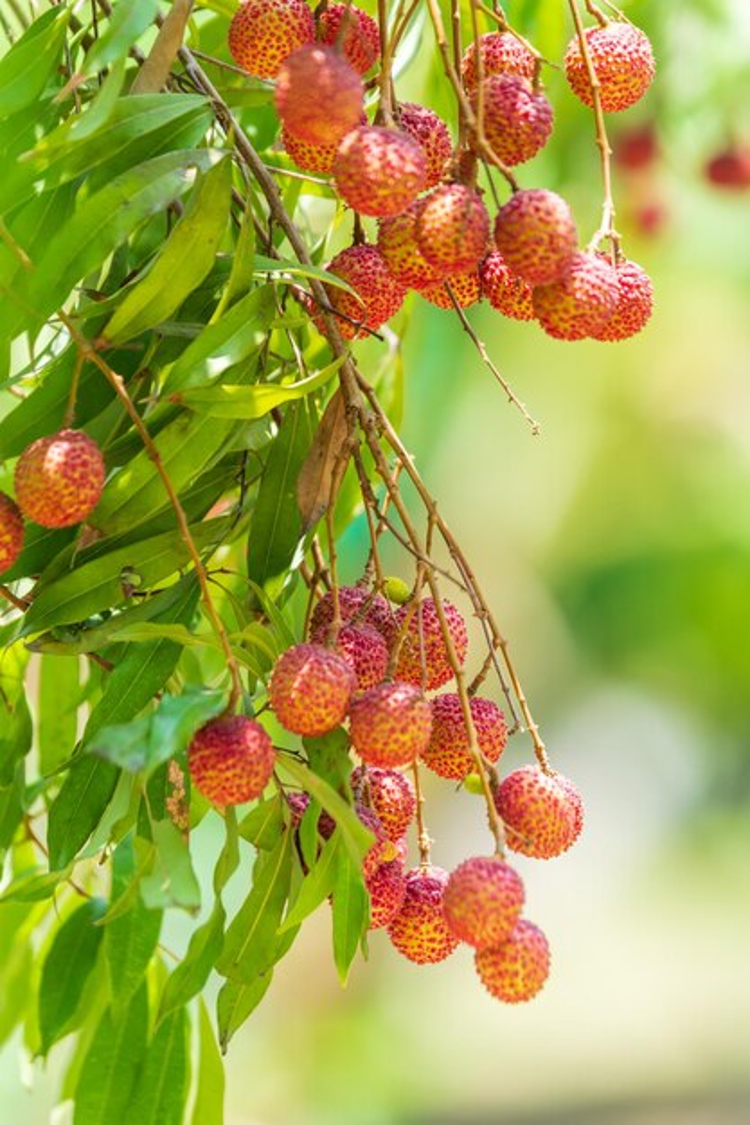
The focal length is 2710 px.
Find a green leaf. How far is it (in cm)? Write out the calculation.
Pixel: (69, 969)
Edges: (42, 1052), (92, 899)
Apparent size = √((92 - 42)² + (1052 - 899)²) = 161 px
True size ≈ 6.8 cm
Depth = focal length × true size / apparent size = 2710 × 6.8 / 161 = 114.5 cm
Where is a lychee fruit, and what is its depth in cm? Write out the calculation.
Pixel: (319, 96)
Edges: (306, 45), (330, 142)
Apparent size = √((330 - 306)² + (142 - 45)²) = 100 px
True size ≈ 3.3 cm
Depth = focal length × true size / apparent size = 2710 × 3.3 / 100 = 89.4 cm
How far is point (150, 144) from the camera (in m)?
0.955
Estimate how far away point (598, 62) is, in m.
0.968
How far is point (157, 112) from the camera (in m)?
0.946
